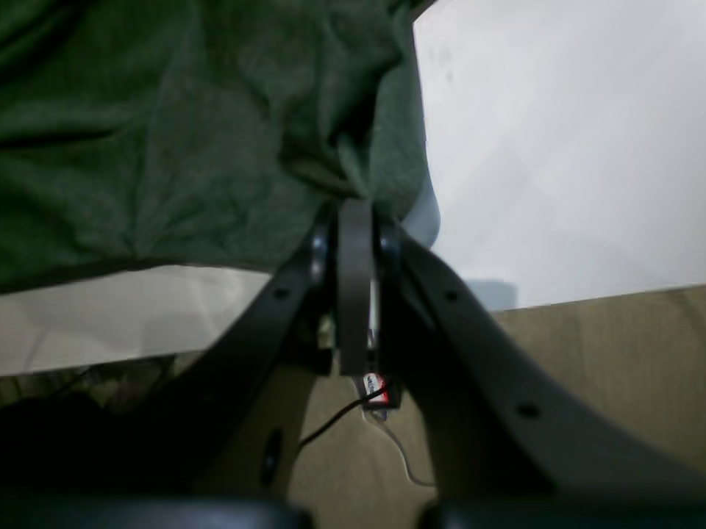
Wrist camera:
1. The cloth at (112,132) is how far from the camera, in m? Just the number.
0.205
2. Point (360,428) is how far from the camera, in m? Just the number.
1.079
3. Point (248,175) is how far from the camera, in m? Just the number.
0.196
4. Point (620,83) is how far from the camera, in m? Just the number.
0.172
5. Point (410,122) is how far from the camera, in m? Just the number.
0.169
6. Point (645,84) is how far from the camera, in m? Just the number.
0.170
